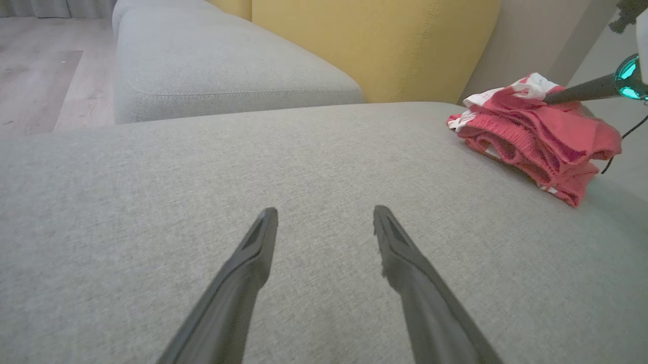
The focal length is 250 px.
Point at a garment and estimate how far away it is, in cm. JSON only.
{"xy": [543, 137], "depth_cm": 25.3}
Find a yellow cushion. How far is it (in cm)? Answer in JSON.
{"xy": [406, 46], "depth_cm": 60.0}
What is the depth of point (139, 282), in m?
0.122
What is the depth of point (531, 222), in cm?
22.6
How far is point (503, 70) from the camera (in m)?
0.693
